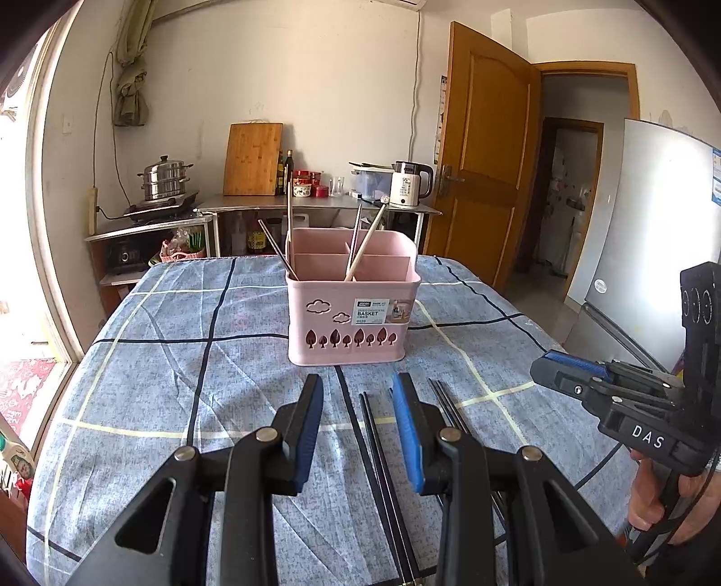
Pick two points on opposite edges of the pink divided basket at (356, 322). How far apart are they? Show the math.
Actual size ~ 13.8 cm
Edges: (288, 297), (415, 297)
Size in the image = 415 - 288 = 127 px
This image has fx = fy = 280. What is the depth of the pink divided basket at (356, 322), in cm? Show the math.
Distance from the camera = focal length * actual size / size in the image = 280 * 13.8 / 127 = 30.4 cm
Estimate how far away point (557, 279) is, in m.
3.02
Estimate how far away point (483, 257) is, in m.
1.72
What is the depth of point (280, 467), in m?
0.07
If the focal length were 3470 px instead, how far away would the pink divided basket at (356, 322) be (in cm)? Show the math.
Distance from the camera = focal length * actual size / size in the image = 3470 * 13.8 / 127 = 377.1 cm
